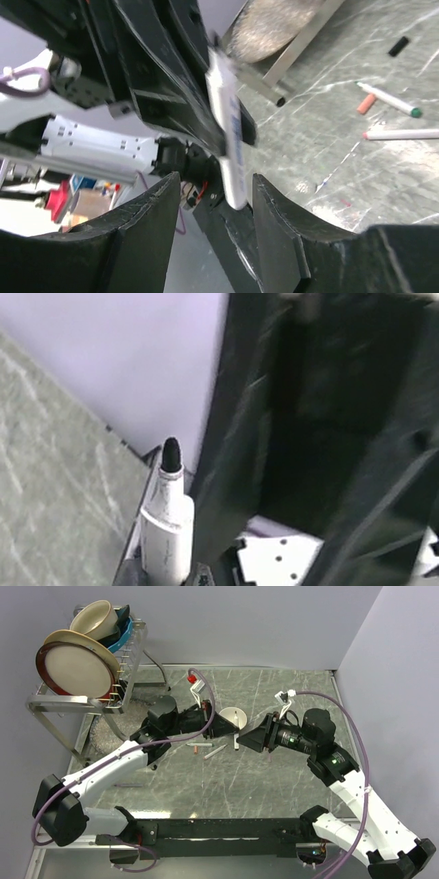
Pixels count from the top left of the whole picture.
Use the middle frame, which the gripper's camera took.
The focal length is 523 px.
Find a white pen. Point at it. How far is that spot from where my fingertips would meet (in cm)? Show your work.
Where the fingertips would meet: at (174, 574), depth ~ 14.9 cm
White pen: at (167, 522), depth ~ 11.8 cm
Forward = object depth - fingertip depth = 11.8 - 14.9 = -3.1 cm
Right of the fingertips ~ 0.0 cm
Down from the fingertips ~ -1.5 cm
Total distance = sqrt(forward**2 + right**2 + down**2) = sqrt((-3.1)**2 + 0.0**2 + (-1.5)**2) = 3.4 cm
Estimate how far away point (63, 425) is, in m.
0.644
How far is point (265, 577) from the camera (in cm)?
49.0
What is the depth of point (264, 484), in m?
0.218
